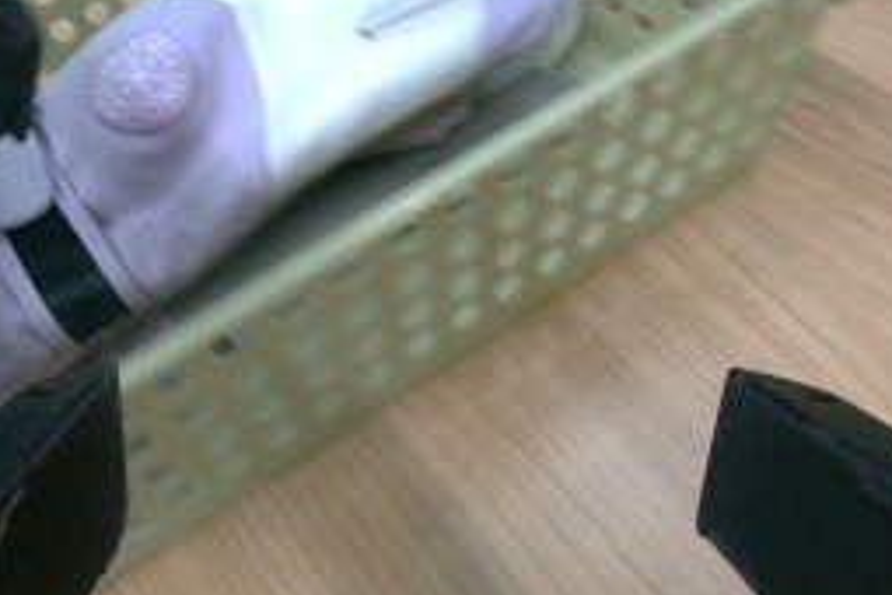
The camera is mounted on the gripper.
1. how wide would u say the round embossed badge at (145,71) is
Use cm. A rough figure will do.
roughly 3 cm
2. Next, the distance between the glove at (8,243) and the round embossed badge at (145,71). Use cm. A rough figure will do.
roughly 6 cm
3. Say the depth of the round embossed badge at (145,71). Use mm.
roughly 204 mm
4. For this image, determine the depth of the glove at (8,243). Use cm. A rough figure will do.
roughly 19 cm
